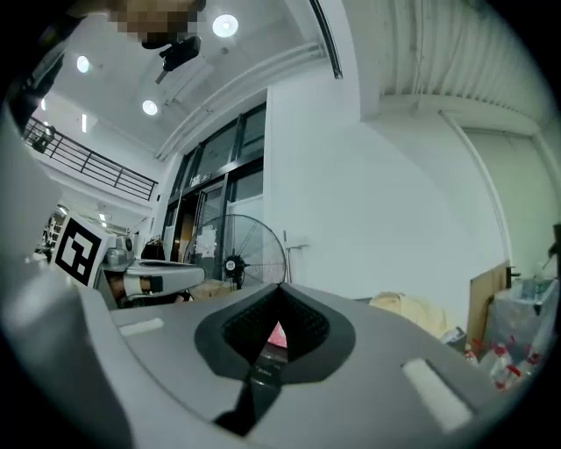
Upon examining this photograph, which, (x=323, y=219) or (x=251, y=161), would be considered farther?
(x=251, y=161)

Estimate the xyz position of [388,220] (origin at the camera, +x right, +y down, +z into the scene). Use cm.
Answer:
(76.8, -0.7, 78.6)

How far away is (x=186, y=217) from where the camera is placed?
268.9 cm

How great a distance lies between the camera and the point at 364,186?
36.16 inches

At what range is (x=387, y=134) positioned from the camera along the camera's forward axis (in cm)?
90.2

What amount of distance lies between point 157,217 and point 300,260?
3932 mm

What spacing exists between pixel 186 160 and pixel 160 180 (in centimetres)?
113.7

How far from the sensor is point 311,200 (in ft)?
3.56

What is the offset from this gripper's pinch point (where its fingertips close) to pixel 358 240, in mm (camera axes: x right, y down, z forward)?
(556, 82, 747)

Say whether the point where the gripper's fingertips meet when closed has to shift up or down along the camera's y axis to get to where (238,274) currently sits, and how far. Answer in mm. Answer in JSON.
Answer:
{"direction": "down", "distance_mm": 340}

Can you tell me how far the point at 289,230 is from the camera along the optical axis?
3.631ft

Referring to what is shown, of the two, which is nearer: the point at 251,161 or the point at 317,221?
the point at 317,221

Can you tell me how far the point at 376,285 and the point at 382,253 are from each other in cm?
22.3

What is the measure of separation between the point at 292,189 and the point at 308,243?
20.05 inches

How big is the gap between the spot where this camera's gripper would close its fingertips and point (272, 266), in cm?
90.2

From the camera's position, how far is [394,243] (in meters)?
0.74

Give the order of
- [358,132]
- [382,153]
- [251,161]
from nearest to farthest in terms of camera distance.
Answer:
[382,153], [358,132], [251,161]

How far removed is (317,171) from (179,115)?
4434mm

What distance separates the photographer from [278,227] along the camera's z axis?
1159 mm

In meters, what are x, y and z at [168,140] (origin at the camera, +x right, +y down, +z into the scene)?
(-3.645, -2.647, 3.169)

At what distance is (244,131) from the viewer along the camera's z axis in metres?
2.56

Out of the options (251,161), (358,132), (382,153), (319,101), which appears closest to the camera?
(382,153)

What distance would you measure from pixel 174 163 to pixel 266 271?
15.150 feet

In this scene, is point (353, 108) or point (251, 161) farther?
point (251, 161)

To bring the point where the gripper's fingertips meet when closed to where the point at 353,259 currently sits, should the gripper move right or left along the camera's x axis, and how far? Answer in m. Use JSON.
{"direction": "right", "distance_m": 0.518}

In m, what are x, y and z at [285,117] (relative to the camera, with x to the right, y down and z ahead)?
(0.069, -1.395, 1.520)

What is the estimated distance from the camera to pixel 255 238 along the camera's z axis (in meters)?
1.04
